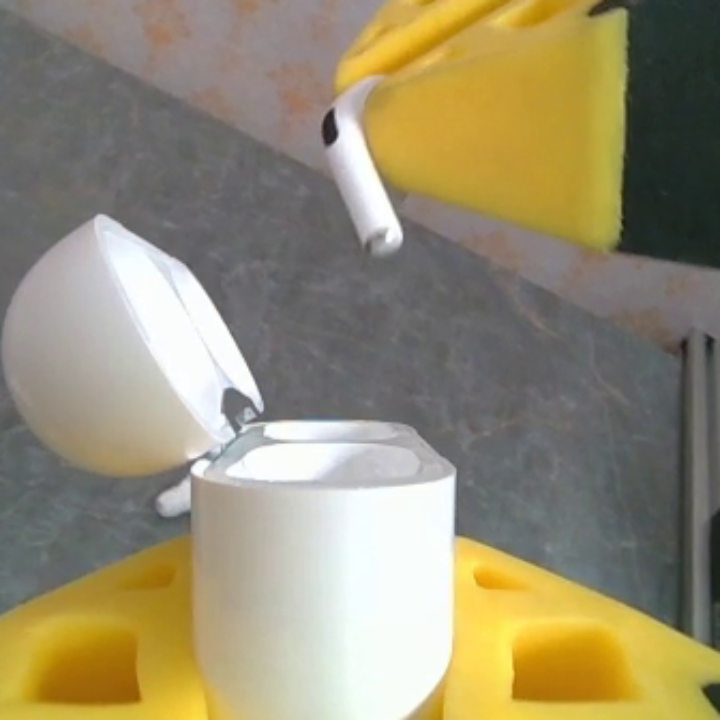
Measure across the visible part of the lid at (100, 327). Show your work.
True size ≈ 1.9 cm
Endpoints: (56, 247), (177, 464)
Size in pixels = sqrt((177 - 56)^2 + (464 - 247)^2) = 248 px
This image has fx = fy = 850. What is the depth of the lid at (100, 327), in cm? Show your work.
Depth = focal length * true size / size in pixels = 850 * 1.9 / 248 = 6.5 cm
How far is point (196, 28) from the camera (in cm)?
74.5
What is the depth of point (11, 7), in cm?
80.6
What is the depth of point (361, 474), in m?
0.065
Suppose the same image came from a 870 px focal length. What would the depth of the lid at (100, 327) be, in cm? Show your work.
Depth = focal length * true size / size in pixels = 870 * 1.9 / 248 = 6.7 cm
